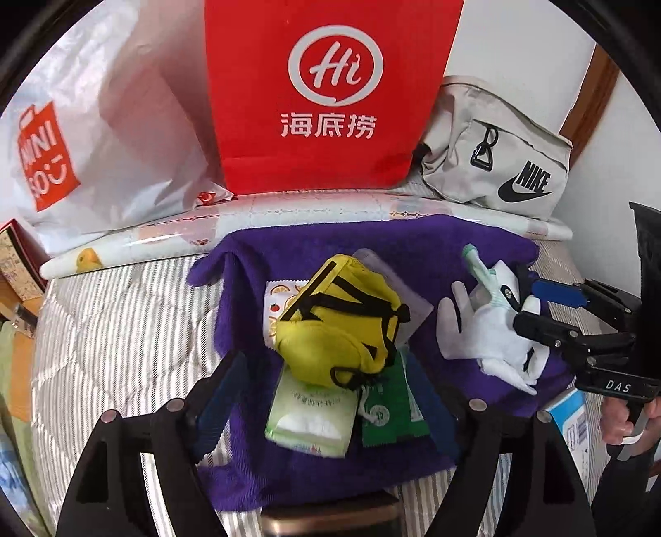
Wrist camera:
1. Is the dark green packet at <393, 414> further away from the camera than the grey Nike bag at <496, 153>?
no
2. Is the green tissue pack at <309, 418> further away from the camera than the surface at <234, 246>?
no
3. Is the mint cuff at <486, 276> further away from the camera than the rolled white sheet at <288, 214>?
no
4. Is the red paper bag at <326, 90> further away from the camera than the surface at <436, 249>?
no
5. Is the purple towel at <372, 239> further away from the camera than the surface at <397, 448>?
yes
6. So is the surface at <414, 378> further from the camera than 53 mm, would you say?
yes
